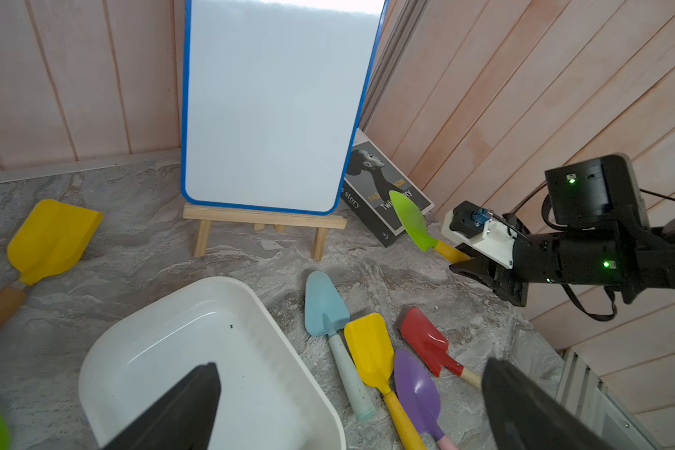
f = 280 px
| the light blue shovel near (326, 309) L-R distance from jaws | 3.7 centimeters left |
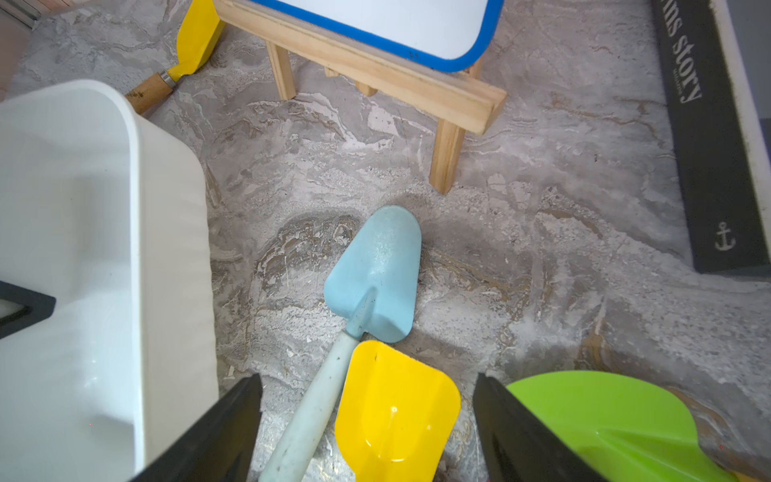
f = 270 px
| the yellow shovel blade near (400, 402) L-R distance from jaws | 1.9 centimeters right |
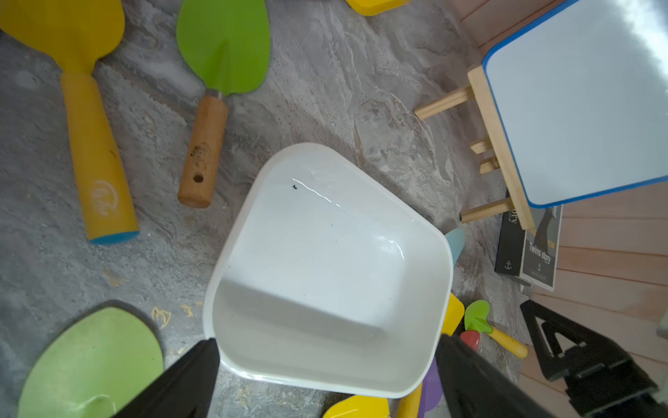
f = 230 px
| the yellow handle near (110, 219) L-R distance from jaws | 13.3 centimeters left |
